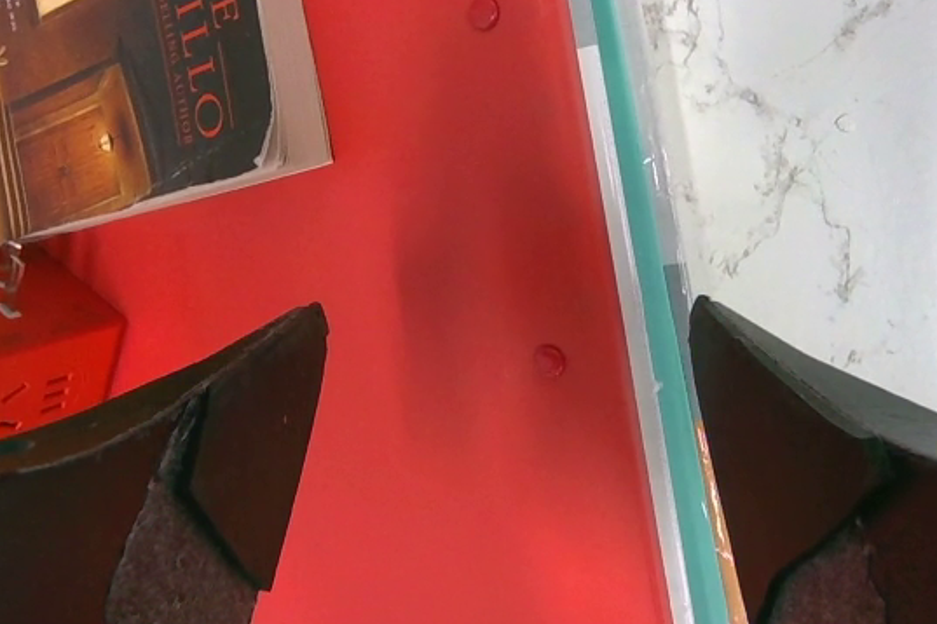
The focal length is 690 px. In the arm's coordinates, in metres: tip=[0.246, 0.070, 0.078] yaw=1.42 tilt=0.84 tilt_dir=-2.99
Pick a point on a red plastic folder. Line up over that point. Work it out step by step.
Red plastic folder: at (451, 250)
Where the gripper would land: (534, 301)
Offset right in the image ≈ -0.023 m
Offset up in the image ≈ 0.012 m
Image right, in the arm's axes = (cos(yaw), sin(yaw)) = (cos(1.42), sin(1.42)) = (0.150, 0.989)
Image up, in the arm's axes = (-sin(yaw), cos(yaw)) = (-0.989, 0.150)
Move = offset right × image right + offset up × image up = -0.023 × (0.150, 0.989) + 0.012 × (-0.989, 0.150) = (-0.015, -0.021) m
Goal = tip + move = (0.246, 0.070) + (-0.015, -0.021) = (0.231, 0.049) m
Length of the move = √((-0.015)² + (-0.021)²) = 0.026 m
Lined up already (within 0.02 m)? 0.026 ≥ 0.02, so no
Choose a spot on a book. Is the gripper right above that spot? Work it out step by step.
Book: at (102, 6)
Where the gripper would land: (534, 301)
Offset right in the image ≈ -0.135 m
Offset up in the image ≈ 0.083 m
Image right, in the arm's axes = (cos(yaw), sin(yaw)) = (cos(1.42), sin(1.42)) = (0.150, 0.989)
Image up, in the arm's axes = (-sin(yaw), cos(yaw)) = (-0.989, 0.150)
Move = offset right × image right + offset up × image up = -0.135 × (0.150, 0.989) + 0.083 × (-0.989, 0.150) = (-0.102, -0.121) m
Goal = tip + move = (0.246, 0.070) + (-0.102, -0.121) = (0.144, -0.051) m
Length of the move = √((-0.102)² + (-0.121)²) = 0.158 m
Lined up (within 0.02 m)? 0.158 ≥ 0.02, so no
